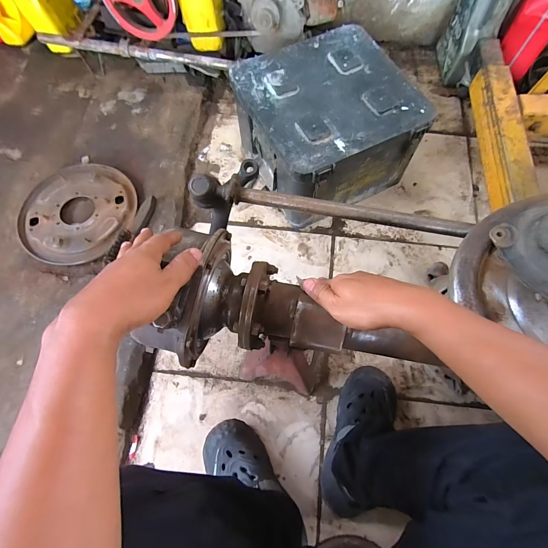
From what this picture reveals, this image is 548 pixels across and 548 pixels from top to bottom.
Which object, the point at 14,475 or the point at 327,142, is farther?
the point at 327,142

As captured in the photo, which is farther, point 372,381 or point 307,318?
point 372,381

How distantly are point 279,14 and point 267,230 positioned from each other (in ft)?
1.791

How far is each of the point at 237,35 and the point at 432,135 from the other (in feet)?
2.066

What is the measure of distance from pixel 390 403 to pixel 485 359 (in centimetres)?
42.0

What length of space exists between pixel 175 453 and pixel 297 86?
846mm

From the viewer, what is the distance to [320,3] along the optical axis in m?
0.772

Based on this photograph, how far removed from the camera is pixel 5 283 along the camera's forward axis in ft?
2.396

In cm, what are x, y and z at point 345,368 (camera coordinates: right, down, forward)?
(16.9, 22.1, 66.3)

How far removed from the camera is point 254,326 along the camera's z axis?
14.42 inches

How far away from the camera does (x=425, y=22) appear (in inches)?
37.79

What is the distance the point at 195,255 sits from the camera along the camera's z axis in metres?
0.320

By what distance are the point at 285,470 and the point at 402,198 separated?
0.753 m

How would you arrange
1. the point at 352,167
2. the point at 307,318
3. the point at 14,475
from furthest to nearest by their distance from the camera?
the point at 352,167 > the point at 307,318 > the point at 14,475

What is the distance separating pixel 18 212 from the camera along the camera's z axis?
2.606ft

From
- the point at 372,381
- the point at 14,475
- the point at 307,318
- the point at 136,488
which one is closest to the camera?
the point at 14,475

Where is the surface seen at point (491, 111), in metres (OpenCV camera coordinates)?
(0.547, -0.405, 0.728)

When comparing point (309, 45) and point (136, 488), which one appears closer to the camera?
point (136, 488)

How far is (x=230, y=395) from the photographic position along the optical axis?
642 mm

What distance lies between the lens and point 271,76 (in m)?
0.693

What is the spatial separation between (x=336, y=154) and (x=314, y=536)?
754 mm

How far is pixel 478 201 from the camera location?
81.1 centimetres

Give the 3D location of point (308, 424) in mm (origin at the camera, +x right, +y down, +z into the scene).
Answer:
(78, 329, 618)
